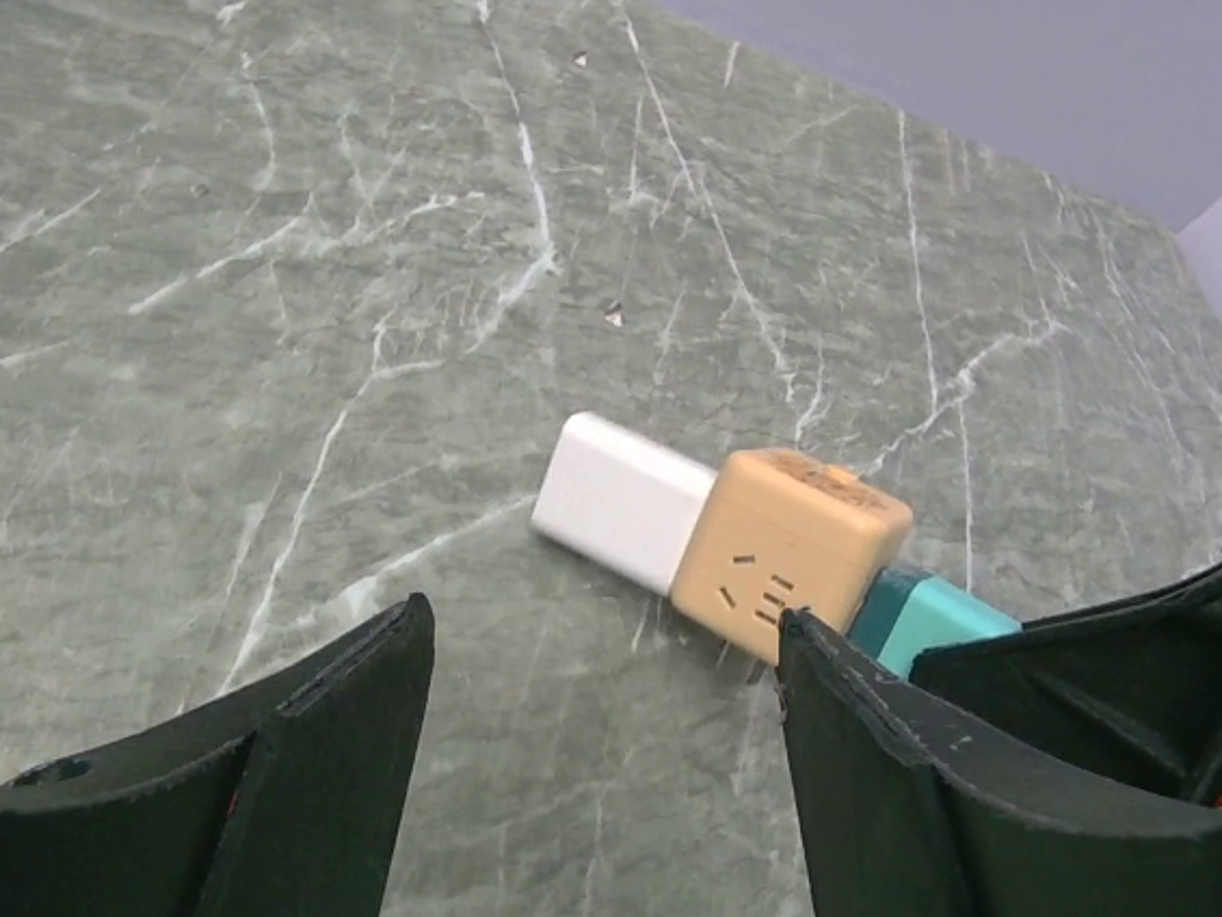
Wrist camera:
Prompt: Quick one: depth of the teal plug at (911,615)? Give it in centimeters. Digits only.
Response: 27

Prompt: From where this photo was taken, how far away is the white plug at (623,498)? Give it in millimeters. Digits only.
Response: 302

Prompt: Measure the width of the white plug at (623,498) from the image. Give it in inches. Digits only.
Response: 2

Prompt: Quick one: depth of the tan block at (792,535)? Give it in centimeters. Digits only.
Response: 27

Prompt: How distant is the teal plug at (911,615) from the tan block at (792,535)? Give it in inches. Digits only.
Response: 2

